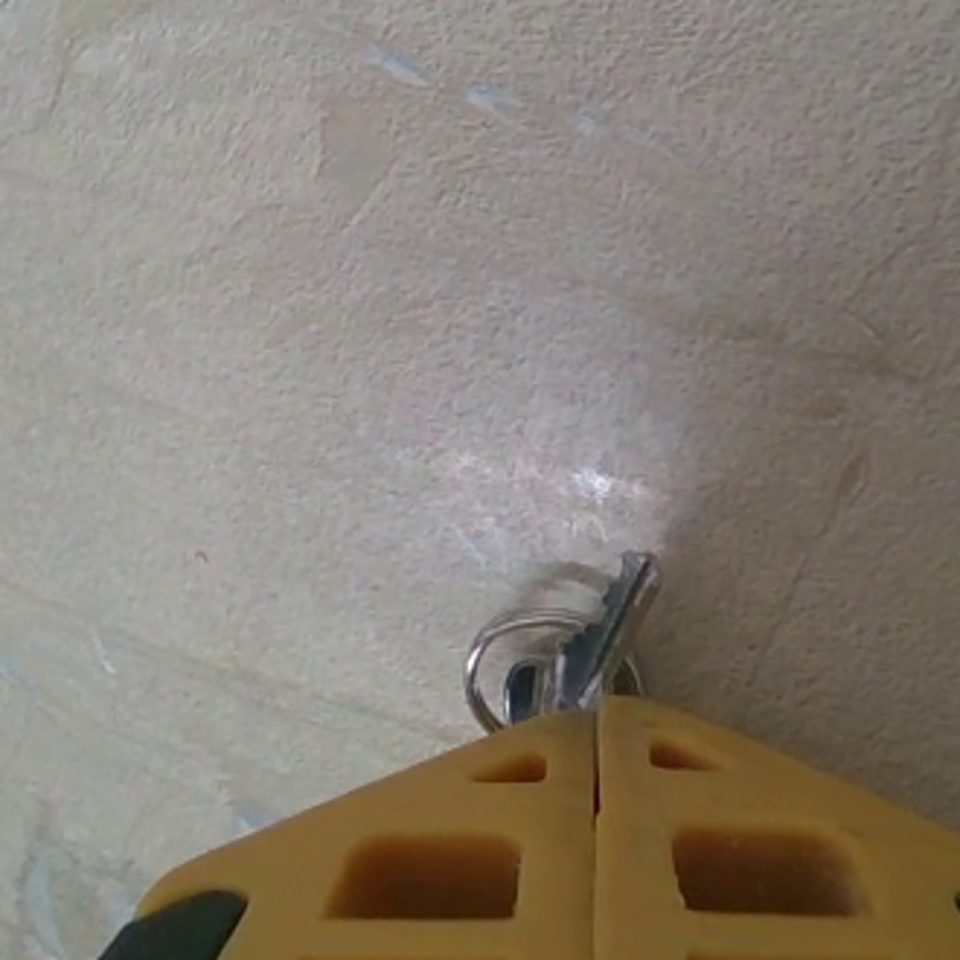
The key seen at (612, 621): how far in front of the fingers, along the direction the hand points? 0.6 centimetres
